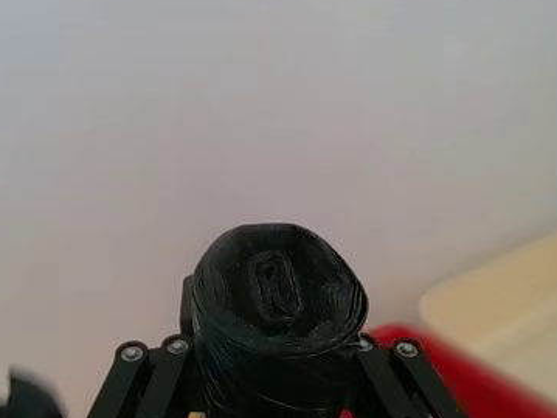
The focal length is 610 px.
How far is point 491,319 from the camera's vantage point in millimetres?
546

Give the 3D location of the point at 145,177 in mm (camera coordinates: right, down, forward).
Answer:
(-80, -18, 363)

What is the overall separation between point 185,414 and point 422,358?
0.06 m

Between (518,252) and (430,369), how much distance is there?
45.5 centimetres

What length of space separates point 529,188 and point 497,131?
99 millimetres

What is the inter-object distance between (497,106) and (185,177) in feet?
1.00

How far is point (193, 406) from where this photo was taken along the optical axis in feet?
0.50

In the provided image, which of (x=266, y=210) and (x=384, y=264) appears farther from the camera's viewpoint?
(x=384, y=264)

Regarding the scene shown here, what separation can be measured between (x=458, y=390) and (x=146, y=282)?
0.20 metres

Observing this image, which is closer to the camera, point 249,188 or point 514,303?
point 249,188

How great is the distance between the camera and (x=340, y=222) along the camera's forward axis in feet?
1.57

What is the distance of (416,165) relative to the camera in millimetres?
512

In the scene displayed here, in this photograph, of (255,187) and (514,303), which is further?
(514,303)

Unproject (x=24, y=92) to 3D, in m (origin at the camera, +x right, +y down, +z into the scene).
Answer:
(-0.129, -0.059, 0.307)

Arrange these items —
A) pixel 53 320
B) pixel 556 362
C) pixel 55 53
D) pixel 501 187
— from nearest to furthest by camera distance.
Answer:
1. pixel 55 53
2. pixel 53 320
3. pixel 556 362
4. pixel 501 187

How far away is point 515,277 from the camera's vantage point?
1.854ft

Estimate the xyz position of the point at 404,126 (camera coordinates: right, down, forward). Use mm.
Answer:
(98, -64, 486)

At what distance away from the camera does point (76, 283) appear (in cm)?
35.5

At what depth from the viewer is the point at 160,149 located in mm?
363

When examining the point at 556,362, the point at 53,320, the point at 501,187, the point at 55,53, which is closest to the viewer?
the point at 55,53

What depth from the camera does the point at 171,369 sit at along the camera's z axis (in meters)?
0.15

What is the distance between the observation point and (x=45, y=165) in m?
0.33

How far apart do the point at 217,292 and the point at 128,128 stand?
8.68 inches
